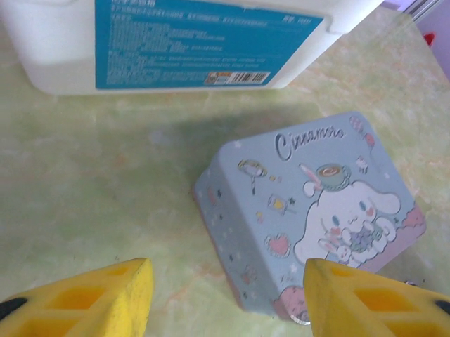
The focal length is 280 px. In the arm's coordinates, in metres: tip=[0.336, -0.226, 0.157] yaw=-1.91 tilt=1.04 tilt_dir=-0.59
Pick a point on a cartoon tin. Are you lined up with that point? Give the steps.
Cartoon tin: pixel (316, 210)
Going straight down, the gripper lands at: (155, 283)
Gap right in the image ≈ 0.098 m
Gap up in the image ≈ 0.049 m
Image right, in the arm's axes = (cos(yaw), sin(yaw)) = (cos(-1.91), sin(-1.91)) = (-0.333, -0.943)
Image up, in the arm's axes = (-sin(yaw), cos(yaw)) = (0.943, -0.333)
Move = gap right × image right + gap up × image up = 0.098 × (-0.333, -0.943) + 0.049 × (0.943, -0.333) = (0.014, -0.109) m
New position = tip + move = (0.336, -0.226) + (0.014, -0.109) = (0.350, -0.335) m
Length of the move = √(0.014² + (-0.109)²) = 0.110 m
Lined up (within 0.02 m)? 0.110 ≥ 0.02, so no
